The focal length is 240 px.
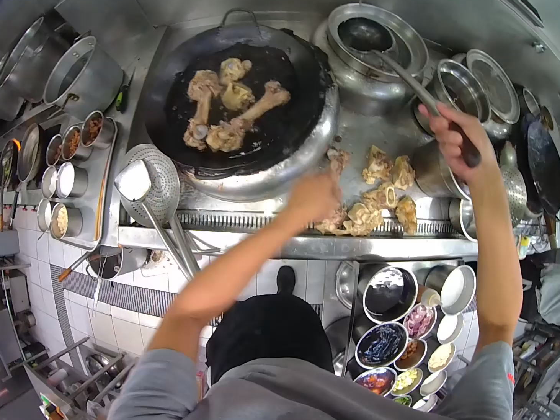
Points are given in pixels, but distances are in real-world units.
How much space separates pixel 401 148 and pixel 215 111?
577mm

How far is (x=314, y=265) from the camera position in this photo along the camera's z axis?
1.42 meters

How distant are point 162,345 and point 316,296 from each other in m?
1.23

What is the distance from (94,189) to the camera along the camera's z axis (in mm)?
605

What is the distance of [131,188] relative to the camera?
2.032 ft

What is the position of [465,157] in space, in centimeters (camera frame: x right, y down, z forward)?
(24.5, -7.3, 23.4)

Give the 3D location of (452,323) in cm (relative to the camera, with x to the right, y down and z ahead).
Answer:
(55.4, 36.3, 54.1)

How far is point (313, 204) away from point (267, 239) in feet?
0.32

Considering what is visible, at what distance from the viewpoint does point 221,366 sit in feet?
1.68

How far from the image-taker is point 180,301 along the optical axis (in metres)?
0.30

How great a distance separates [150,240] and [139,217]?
89mm

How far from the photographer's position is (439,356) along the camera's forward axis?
1.787 feet

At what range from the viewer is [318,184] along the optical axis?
40.4 centimetres

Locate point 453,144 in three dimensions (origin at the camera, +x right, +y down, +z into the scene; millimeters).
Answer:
(230, -90, 243)

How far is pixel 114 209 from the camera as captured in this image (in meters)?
0.61

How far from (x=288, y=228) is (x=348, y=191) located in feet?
1.19

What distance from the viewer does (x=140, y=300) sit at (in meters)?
1.60
